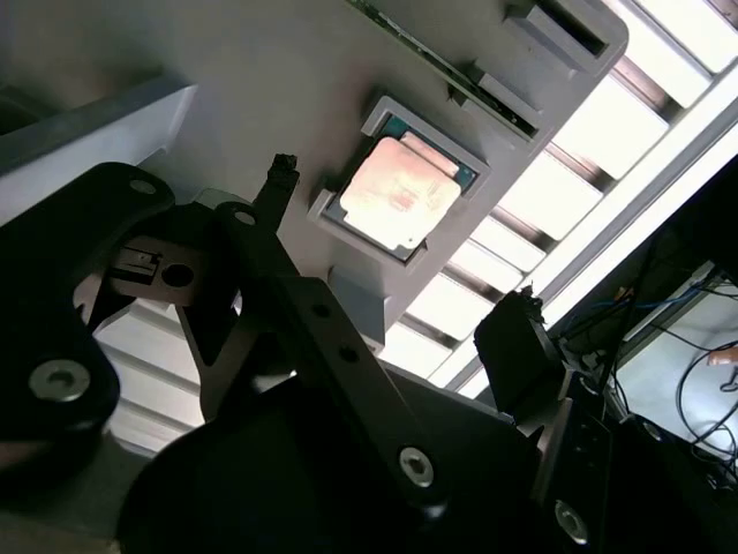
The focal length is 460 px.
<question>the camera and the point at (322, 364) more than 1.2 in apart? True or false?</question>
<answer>true</answer>
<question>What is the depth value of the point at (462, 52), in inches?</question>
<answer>approximately 7.3 in</answer>
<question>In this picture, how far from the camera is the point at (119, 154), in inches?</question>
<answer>approximately 6.1 in</answer>
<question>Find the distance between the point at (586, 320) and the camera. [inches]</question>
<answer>approximately 49.4 in</answer>
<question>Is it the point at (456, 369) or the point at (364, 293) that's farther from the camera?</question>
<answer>the point at (456, 369)</answer>
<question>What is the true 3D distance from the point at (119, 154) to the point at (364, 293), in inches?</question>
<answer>approximately 5.1 in</answer>
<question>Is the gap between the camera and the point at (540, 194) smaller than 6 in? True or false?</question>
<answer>false</answer>
